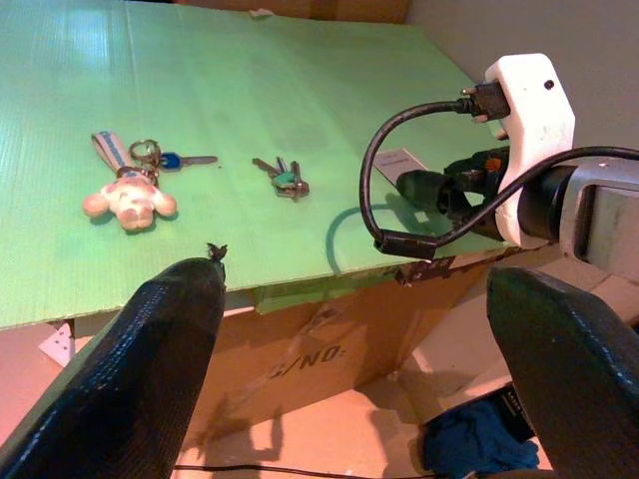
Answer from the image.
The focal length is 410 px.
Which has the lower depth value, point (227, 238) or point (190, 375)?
Point (190, 375)
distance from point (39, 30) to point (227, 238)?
About 347 mm
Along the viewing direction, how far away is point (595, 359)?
About 64 mm
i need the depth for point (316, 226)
About 305 mm
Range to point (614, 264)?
About 198 mm
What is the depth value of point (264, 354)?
About 498 mm
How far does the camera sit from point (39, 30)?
About 417 mm
